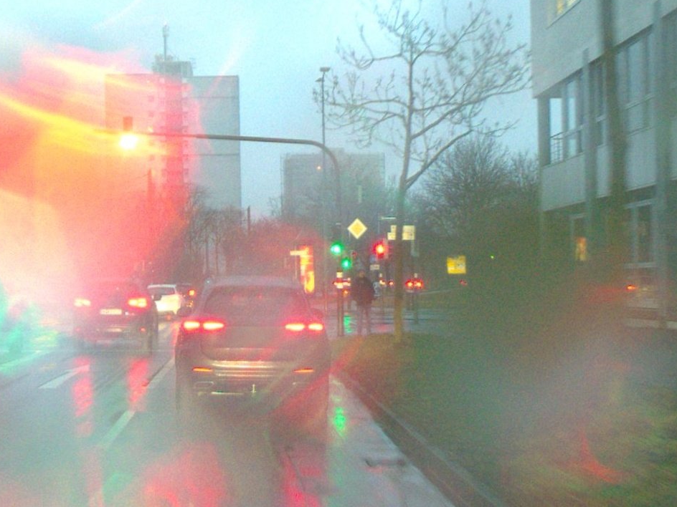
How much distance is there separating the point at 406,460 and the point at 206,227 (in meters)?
3.72

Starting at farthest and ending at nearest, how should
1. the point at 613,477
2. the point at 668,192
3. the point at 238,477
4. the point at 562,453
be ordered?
the point at 668,192 > the point at 238,477 > the point at 562,453 > the point at 613,477

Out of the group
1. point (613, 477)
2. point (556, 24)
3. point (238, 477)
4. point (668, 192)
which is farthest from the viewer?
point (556, 24)

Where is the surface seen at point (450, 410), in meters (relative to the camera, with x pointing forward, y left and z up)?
(12.23, -1.17, -1.58)

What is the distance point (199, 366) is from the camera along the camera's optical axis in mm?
12908

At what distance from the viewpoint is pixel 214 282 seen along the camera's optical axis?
42.9 feet

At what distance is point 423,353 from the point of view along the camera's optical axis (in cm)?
2006

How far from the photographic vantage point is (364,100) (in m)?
22.9

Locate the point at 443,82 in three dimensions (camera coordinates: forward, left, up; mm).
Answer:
(21233, -1911, 2968)

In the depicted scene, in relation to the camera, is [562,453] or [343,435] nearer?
[562,453]

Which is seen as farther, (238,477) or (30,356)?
(30,356)

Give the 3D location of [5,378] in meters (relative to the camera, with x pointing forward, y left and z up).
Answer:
(21.77, 6.33, -2.27)

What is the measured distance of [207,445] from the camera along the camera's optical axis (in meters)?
12.9

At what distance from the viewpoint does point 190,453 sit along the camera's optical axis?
12.8m

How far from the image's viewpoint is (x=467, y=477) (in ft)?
29.3

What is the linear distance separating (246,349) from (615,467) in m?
5.74

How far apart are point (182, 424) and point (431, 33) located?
42.3 feet

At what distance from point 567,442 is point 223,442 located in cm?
482

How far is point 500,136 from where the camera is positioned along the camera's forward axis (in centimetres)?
2387

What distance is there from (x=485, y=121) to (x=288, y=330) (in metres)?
11.9

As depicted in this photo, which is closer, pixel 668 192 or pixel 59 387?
pixel 59 387

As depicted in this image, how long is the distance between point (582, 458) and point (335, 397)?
4.85 metres

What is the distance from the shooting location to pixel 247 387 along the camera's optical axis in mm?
12989
